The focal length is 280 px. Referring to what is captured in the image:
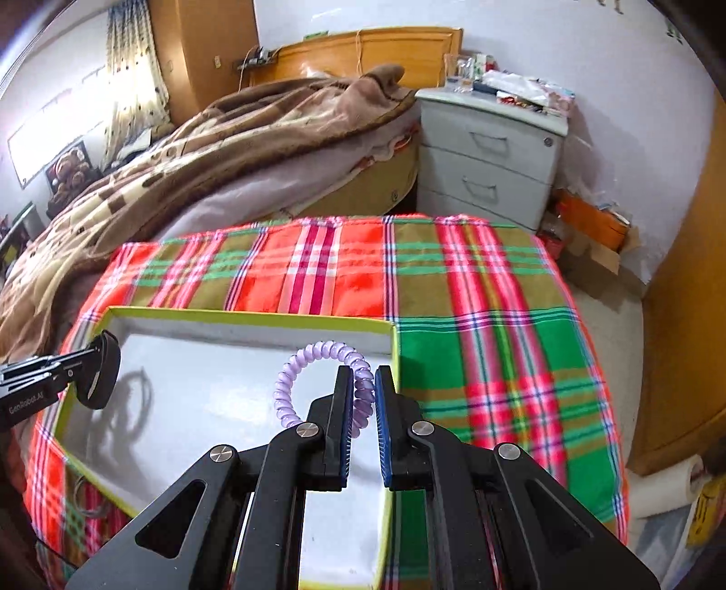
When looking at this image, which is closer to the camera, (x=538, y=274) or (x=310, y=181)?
(x=538, y=274)

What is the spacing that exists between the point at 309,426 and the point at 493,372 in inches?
5.45

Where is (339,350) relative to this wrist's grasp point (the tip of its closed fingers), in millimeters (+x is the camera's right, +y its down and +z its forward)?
(-12, -14, 8)

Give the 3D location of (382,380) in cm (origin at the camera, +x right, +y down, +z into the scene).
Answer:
(0.8, 2.9, 10.5)

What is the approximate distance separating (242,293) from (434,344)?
0.162 m

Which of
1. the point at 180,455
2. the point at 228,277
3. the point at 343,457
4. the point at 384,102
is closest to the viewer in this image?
the point at 343,457

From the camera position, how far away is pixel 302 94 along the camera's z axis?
2.603 feet

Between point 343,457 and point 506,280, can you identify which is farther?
point 506,280

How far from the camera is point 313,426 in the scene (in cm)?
7.6

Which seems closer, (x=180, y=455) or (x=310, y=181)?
(x=180, y=455)

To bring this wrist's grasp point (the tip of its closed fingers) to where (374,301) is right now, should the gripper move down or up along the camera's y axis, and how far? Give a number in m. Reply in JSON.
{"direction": "up", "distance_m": 0.039}

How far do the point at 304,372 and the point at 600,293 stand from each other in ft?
3.673

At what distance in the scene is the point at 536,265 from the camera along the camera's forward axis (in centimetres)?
22.9

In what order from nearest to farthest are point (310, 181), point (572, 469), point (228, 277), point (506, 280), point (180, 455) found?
1. point (572, 469)
2. point (180, 455)
3. point (506, 280)
4. point (228, 277)
5. point (310, 181)

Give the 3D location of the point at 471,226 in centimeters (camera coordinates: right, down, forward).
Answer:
(11.4, -8.2, 26.7)

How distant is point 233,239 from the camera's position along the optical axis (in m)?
0.281

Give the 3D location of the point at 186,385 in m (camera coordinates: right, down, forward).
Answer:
(-0.130, 0.060, 0.173)

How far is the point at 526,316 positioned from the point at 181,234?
0.511m

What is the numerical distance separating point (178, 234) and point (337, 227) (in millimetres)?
327

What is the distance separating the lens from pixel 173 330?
0.198m

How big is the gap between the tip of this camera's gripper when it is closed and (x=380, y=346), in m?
0.050

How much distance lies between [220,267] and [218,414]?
14.9 cm

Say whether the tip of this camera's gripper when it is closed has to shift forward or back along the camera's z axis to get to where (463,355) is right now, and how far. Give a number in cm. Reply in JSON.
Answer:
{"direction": "forward", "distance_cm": 5.0}

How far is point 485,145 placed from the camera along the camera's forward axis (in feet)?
1.866

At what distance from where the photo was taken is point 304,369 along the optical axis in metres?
0.179

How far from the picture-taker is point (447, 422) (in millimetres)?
152

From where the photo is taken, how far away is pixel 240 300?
0.221m
